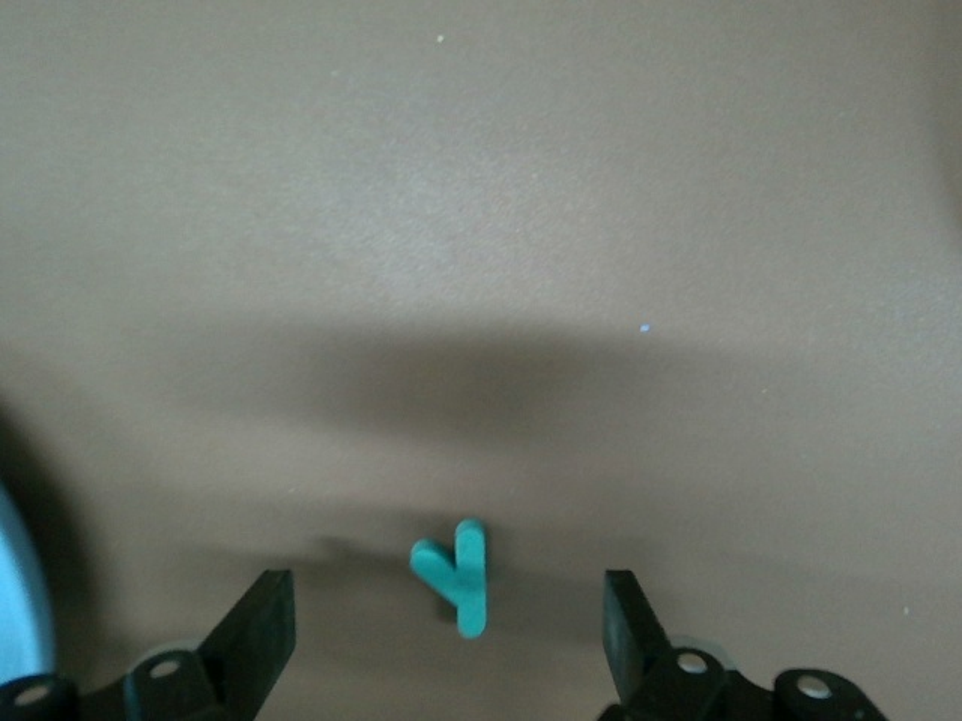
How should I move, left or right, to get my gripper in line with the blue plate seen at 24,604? left
